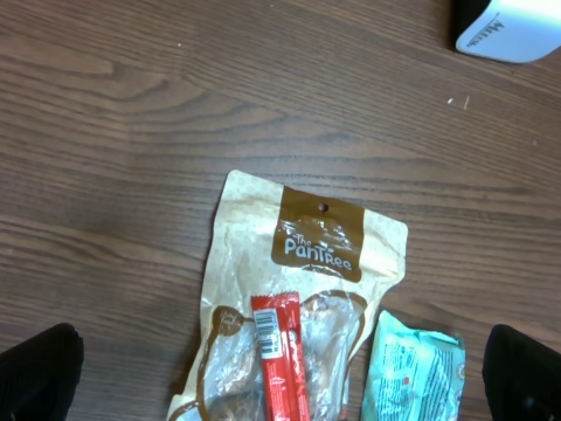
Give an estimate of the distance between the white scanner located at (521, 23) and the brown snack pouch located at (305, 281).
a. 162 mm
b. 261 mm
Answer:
b
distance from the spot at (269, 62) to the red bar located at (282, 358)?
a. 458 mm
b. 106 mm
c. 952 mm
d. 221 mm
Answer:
d
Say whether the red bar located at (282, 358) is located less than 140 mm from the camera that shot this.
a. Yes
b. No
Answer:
b
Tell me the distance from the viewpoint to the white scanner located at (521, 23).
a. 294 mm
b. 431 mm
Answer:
a
